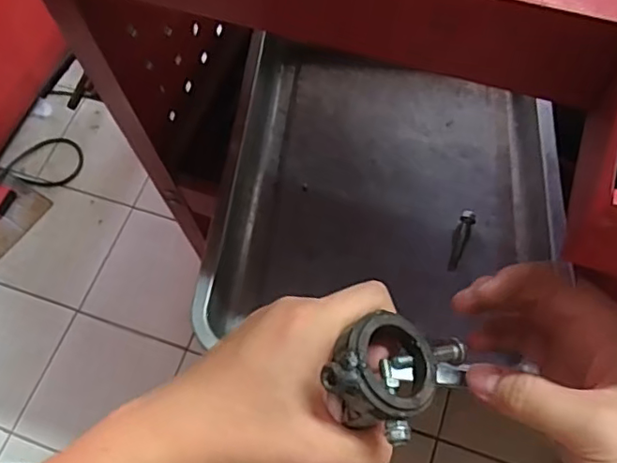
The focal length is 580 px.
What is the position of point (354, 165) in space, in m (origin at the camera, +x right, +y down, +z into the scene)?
(0.045, -0.064, 0.560)

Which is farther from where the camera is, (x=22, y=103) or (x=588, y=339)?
(x=22, y=103)

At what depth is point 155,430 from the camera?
278 mm

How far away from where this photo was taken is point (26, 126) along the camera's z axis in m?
1.059

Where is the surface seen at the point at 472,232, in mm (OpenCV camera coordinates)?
(146, 1, 517)

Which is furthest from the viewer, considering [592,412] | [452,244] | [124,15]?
[452,244]

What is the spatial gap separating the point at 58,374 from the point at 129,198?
0.309m

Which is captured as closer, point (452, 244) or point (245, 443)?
point (245, 443)

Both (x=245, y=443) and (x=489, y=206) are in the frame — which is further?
(x=489, y=206)

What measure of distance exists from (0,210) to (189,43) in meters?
0.616

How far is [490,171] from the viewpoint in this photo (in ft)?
1.790

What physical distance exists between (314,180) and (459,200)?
137mm

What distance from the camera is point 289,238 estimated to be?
51.7 centimetres

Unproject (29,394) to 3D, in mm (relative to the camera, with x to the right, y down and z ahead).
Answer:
(-428, 249, 888)

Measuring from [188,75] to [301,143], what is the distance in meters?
0.131

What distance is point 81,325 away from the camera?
0.927m

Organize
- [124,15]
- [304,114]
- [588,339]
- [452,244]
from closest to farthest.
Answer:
[588,339]
[124,15]
[452,244]
[304,114]

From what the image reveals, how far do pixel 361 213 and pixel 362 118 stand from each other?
4.23 inches

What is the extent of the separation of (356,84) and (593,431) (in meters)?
0.431

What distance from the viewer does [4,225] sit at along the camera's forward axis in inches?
38.91

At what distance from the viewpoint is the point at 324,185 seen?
550mm

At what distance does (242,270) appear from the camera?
1.611ft

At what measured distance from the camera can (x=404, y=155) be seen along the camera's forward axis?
562 mm
